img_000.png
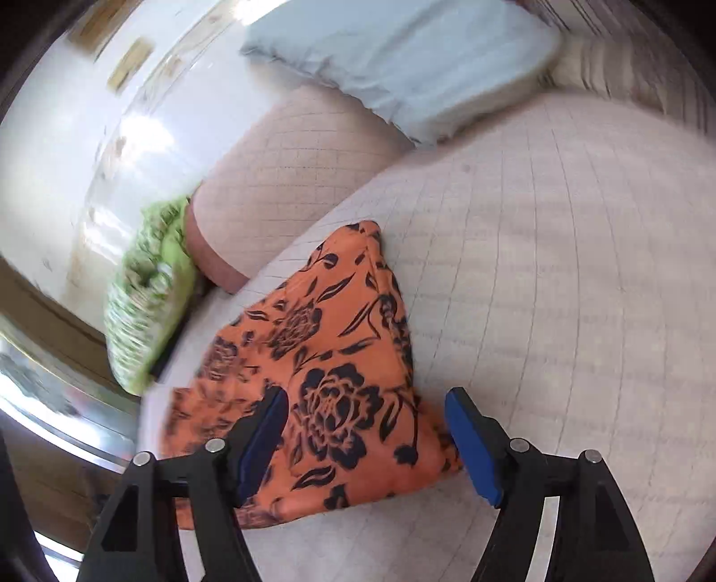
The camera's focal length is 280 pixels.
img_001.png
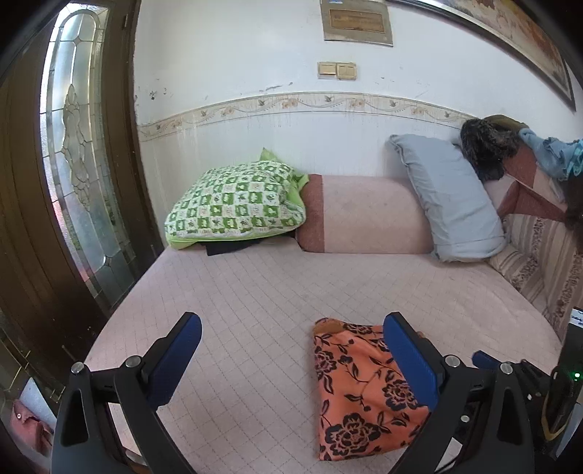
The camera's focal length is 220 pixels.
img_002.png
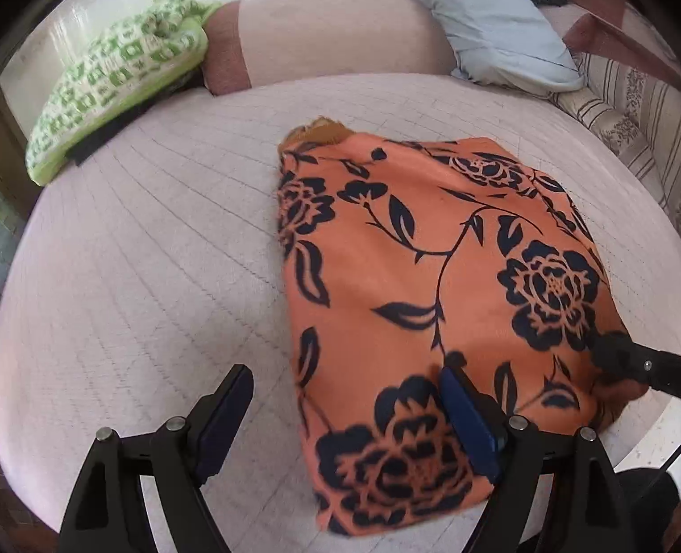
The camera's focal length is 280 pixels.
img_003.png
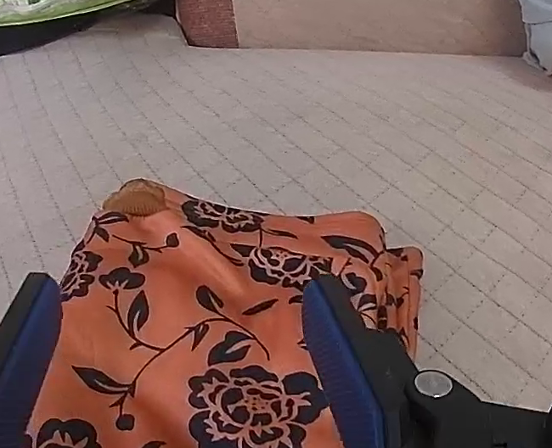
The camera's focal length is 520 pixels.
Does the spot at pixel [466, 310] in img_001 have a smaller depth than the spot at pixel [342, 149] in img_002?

No

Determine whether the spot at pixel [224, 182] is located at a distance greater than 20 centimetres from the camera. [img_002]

Yes

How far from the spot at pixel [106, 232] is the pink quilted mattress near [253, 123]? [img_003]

24.8 centimetres

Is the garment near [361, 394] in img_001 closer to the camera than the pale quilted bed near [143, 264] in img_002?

No

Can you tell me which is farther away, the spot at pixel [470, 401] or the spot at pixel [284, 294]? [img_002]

The spot at pixel [284, 294]

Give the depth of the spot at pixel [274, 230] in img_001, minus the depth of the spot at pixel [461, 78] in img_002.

24.6 centimetres

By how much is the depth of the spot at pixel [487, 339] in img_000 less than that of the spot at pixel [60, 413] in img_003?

6.1 centimetres

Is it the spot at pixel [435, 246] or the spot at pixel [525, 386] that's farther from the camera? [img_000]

The spot at pixel [435, 246]

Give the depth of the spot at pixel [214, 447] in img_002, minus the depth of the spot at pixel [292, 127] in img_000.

-34.2 centimetres

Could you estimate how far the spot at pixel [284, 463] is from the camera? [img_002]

13.8 centimetres

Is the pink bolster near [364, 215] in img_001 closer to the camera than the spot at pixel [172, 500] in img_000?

No

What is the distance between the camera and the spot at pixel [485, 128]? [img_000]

32.1 centimetres

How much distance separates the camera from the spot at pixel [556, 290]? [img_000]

17.6 centimetres

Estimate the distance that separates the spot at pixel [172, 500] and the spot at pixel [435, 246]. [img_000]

29.1 centimetres

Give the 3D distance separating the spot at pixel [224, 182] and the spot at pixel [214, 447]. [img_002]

27.3 centimetres

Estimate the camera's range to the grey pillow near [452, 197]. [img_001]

62.8 centimetres

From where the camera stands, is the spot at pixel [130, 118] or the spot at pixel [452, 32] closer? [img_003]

The spot at pixel [130, 118]

